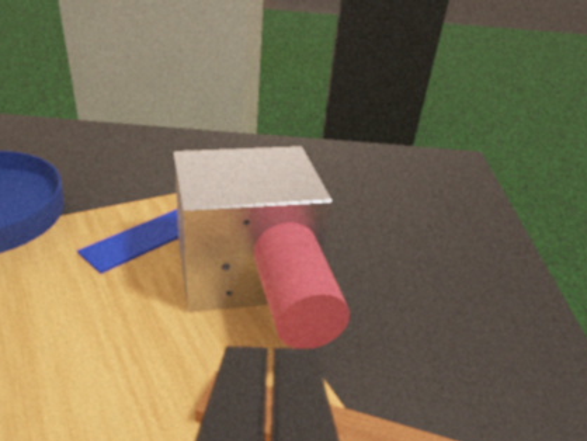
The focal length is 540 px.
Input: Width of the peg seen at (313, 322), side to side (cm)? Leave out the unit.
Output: 3.9
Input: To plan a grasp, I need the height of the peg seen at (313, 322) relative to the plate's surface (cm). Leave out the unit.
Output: 6.4
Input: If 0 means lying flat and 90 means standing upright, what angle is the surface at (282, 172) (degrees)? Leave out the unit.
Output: 0
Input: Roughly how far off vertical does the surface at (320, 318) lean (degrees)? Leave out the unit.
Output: 0
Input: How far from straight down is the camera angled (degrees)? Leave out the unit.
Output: 57
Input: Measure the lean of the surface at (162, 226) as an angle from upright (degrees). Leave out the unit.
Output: 90
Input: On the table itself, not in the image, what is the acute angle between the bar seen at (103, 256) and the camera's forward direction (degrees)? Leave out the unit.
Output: 40
